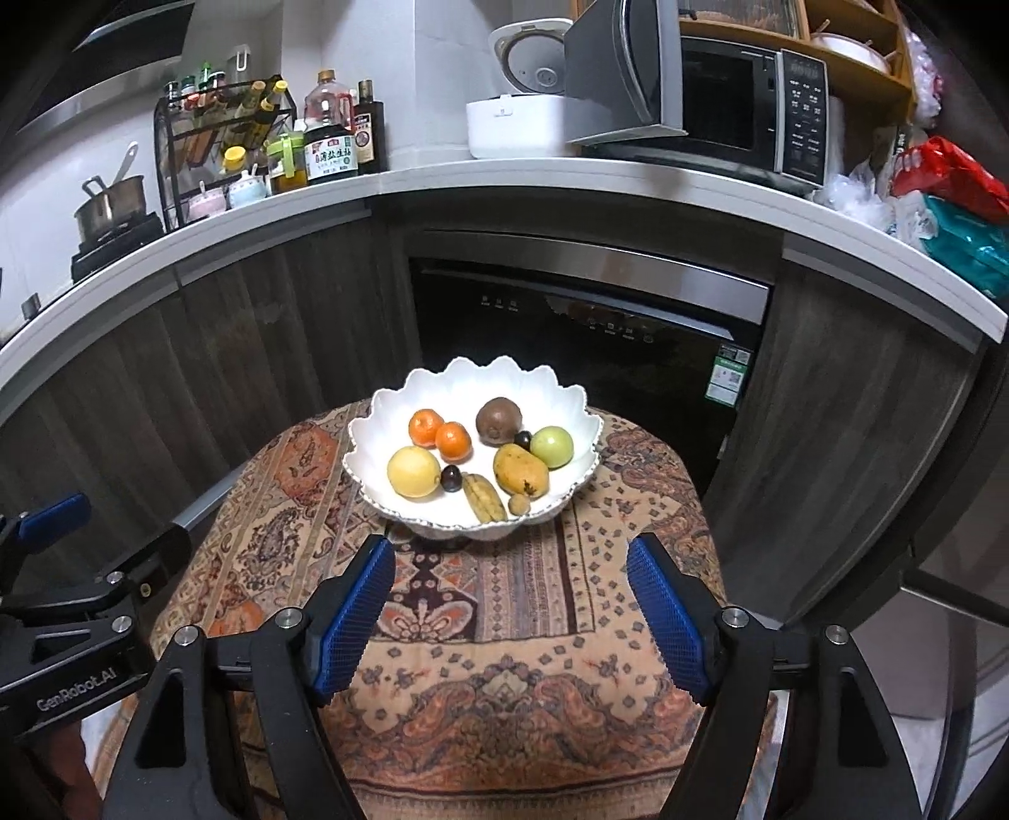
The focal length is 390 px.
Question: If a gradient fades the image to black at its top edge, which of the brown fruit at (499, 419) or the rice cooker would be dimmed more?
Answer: The rice cooker

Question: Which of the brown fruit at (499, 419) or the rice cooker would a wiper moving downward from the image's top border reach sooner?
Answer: The rice cooker

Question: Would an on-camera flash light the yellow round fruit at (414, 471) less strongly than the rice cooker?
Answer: No

